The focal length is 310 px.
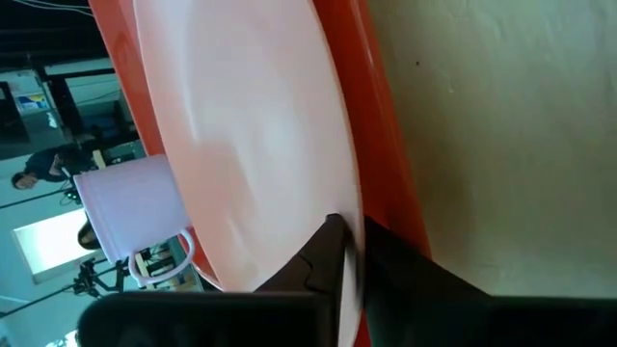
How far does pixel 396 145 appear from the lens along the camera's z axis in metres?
0.085

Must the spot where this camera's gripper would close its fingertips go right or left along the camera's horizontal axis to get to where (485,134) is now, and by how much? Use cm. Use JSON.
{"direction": "right", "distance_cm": 3.3}

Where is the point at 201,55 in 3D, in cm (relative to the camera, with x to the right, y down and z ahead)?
(-6.5, -7.1, 18.3)

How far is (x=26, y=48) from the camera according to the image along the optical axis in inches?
106.70

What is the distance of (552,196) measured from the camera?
0.069m

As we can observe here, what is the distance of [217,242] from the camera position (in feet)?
0.773

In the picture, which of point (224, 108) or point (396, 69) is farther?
point (224, 108)

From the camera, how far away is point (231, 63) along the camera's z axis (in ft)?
0.522

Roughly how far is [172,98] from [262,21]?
0.446 ft

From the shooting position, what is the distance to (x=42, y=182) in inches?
110.95

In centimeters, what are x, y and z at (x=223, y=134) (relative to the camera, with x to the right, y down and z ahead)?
(-5.5, -2.6, 19.5)

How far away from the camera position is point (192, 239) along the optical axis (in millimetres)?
287

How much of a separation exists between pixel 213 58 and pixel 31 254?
381.2 centimetres

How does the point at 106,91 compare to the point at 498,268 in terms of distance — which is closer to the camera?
the point at 498,268

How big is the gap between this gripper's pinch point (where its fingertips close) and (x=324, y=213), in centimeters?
1.9

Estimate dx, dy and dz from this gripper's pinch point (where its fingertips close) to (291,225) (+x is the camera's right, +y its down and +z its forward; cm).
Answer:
(-2.0, 0.6, 4.8)

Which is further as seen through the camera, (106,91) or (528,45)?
(106,91)

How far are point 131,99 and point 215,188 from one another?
17.9cm

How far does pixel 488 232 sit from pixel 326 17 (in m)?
0.073

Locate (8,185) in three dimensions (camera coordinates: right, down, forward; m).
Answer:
(-2.639, 0.081, 2.693)

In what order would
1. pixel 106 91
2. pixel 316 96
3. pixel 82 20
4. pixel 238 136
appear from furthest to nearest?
pixel 106 91 → pixel 82 20 → pixel 238 136 → pixel 316 96

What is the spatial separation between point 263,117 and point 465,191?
9.8cm

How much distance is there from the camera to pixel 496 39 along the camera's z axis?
7.0cm

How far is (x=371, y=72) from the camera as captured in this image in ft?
0.269

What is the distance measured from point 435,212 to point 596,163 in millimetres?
42

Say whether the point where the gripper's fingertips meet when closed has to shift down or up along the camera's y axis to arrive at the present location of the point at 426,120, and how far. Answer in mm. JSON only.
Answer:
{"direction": "up", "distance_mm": 35}

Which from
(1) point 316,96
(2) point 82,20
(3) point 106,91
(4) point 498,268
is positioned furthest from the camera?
(3) point 106,91
